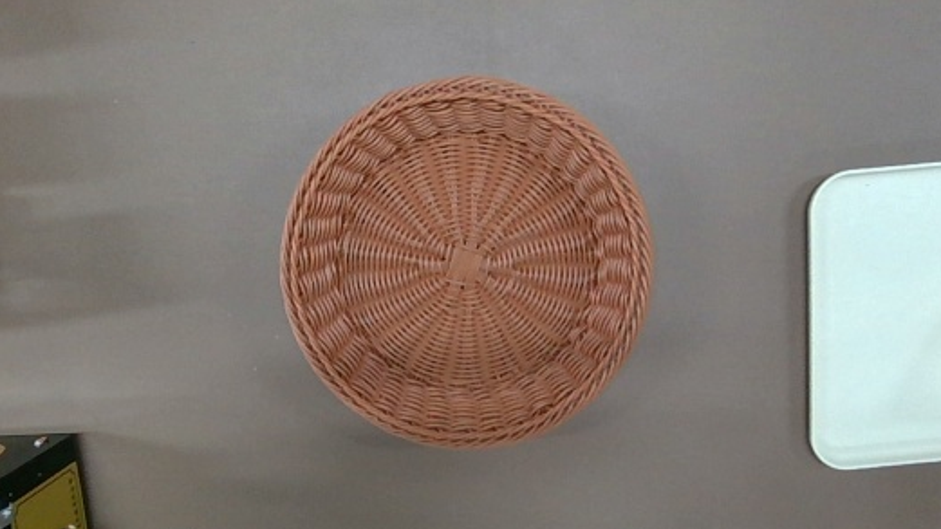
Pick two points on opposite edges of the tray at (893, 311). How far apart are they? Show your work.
Physical size ≈ 26.5 cm
Edges: (922, 165), (922, 463)
Size in pixels = 463 - 165 = 298 px
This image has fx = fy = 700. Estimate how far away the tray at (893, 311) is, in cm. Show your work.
Distance = focal length * physical size / size in pixels = 700 * 26.5 / 298 = 62.2 cm
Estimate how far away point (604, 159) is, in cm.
53.3
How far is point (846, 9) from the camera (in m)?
0.564
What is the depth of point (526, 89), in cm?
52.5
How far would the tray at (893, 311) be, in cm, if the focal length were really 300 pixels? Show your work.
Distance = focal length * physical size / size in pixels = 300 * 26.5 / 298 = 26.7 cm
